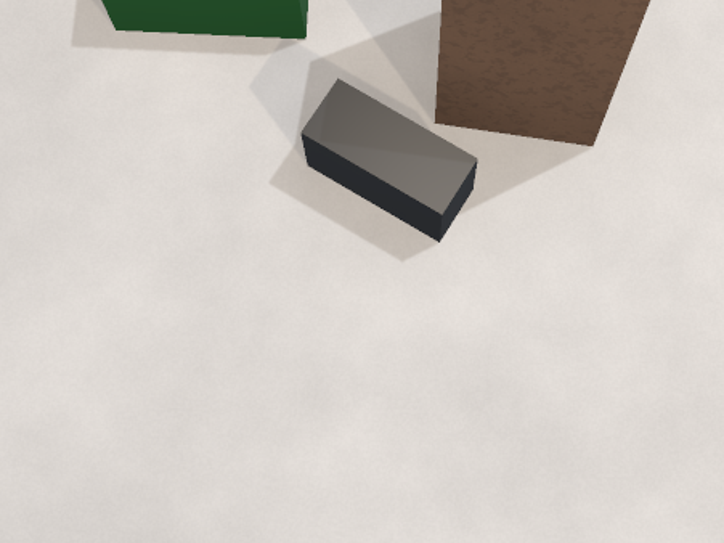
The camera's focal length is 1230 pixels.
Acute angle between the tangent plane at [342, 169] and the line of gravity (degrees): 0°
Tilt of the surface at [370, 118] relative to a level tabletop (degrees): 0°
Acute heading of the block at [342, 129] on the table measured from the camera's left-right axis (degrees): 32°
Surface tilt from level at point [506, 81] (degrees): 90°
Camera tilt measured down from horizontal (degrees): 74°
